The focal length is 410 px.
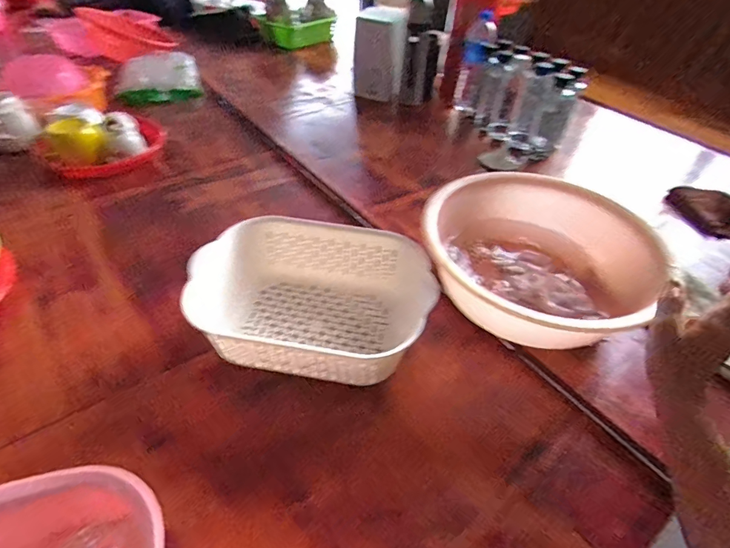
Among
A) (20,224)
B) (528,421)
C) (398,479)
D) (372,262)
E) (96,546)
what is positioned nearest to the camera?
(96,546)

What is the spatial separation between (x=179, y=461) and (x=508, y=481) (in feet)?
1.181

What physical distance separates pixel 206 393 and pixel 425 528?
0.286 m

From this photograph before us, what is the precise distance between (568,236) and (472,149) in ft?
1.561

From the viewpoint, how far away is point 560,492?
44.3cm

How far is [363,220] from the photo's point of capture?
759mm

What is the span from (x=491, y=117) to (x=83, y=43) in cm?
121.5

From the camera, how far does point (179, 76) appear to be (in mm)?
1106

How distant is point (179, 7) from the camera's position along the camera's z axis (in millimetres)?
1632

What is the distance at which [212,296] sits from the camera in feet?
1.720

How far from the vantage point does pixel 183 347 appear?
21.04 inches

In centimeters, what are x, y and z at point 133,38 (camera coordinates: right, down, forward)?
(-69.6, -70.8, 123.5)

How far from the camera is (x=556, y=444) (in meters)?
0.479

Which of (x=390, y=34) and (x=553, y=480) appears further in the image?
(x=390, y=34)

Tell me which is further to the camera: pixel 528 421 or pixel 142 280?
pixel 142 280

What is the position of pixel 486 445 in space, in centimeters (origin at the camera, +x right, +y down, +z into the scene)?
(14.2, 20.0, 48.1)

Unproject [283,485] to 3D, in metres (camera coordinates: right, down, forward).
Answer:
(-0.087, 0.224, 0.437)

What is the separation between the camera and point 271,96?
1.155 meters

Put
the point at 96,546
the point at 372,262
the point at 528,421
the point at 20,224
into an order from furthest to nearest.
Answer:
1. the point at 20,224
2. the point at 372,262
3. the point at 528,421
4. the point at 96,546

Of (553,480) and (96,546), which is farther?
(553,480)

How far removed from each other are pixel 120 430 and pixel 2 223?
0.504 meters

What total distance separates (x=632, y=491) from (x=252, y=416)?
424mm

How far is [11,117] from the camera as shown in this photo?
83.0 centimetres
